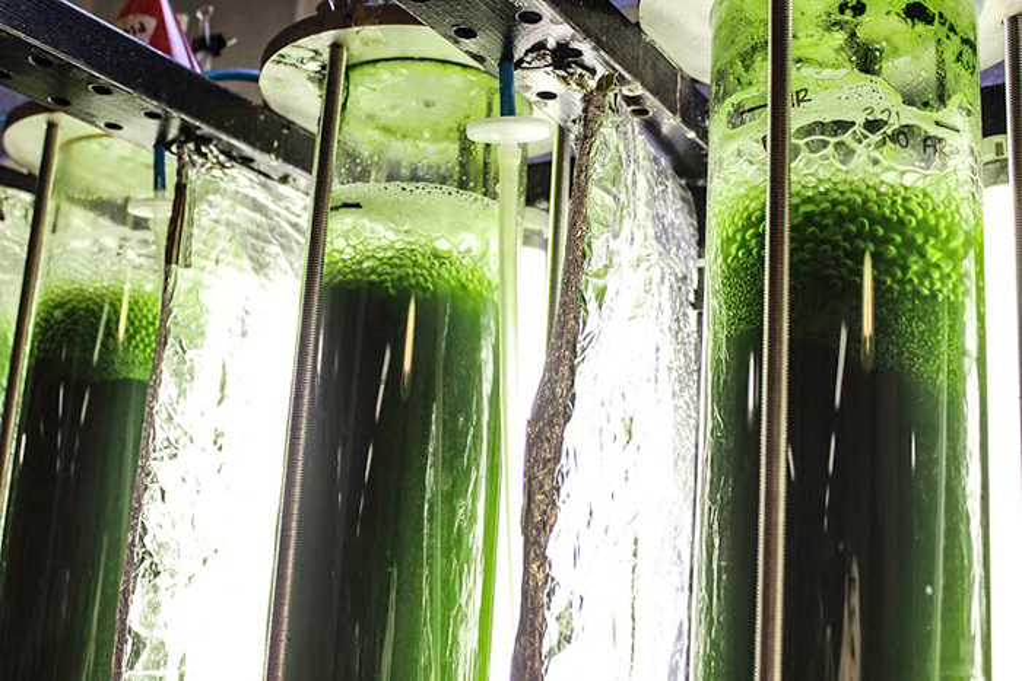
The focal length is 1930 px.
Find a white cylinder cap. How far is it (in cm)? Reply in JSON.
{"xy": [510, 130], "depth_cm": 105.6}
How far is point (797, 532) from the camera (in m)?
0.947
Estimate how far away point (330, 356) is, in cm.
111.2
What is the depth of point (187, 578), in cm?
117.8
